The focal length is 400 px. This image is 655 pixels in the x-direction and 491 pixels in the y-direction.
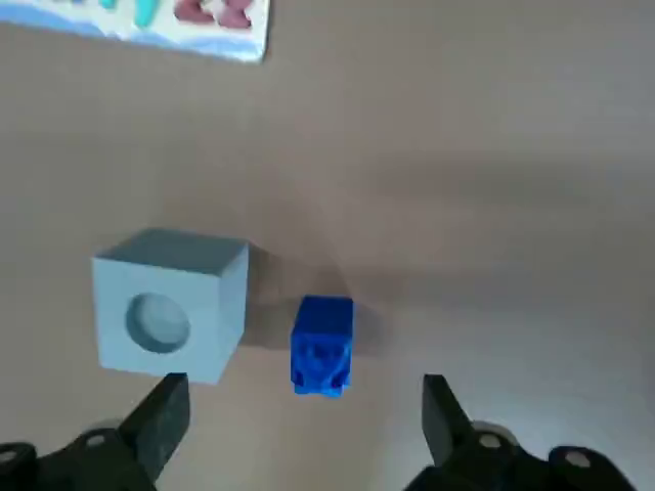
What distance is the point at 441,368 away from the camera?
1.198 ft

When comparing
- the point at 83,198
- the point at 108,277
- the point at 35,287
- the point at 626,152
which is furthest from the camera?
the point at 35,287

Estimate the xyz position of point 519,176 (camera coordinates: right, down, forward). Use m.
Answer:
(0.149, -0.058, 0.309)

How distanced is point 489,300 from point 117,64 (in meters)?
0.355

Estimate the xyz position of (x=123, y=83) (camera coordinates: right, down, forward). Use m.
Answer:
(-0.159, -0.130, 0.305)

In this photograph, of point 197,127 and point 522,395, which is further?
point 522,395

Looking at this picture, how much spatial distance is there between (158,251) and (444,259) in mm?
230

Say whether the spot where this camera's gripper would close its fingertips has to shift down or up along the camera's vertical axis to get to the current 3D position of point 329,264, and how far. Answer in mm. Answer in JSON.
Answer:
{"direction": "up", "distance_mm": 39}

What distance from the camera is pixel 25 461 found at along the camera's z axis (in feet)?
0.298

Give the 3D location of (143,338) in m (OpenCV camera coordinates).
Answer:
(-0.140, 0.066, 0.298)

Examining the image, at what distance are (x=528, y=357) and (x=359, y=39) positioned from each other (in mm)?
304

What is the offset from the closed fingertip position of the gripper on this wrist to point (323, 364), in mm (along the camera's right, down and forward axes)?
(4, 30, 127)

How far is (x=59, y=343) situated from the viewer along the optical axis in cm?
38.4

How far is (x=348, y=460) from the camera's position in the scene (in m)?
0.405

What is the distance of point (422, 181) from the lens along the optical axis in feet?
1.032

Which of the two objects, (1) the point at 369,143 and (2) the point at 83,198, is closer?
(1) the point at 369,143

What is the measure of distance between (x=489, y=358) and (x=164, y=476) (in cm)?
36.3

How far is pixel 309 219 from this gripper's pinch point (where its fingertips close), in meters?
0.190

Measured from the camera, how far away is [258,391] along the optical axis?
0.386 meters

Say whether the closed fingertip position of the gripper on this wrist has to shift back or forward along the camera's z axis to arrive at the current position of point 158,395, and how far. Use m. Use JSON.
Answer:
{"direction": "back", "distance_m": 0.035}

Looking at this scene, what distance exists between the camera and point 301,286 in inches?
13.75

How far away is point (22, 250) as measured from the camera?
355 millimetres

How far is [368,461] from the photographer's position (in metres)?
0.404

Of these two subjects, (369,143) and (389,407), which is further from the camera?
(389,407)

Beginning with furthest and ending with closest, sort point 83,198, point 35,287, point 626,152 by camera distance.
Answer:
point 35,287 → point 83,198 → point 626,152

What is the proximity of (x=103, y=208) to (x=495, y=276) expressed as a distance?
1.113ft

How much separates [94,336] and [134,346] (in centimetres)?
12.0
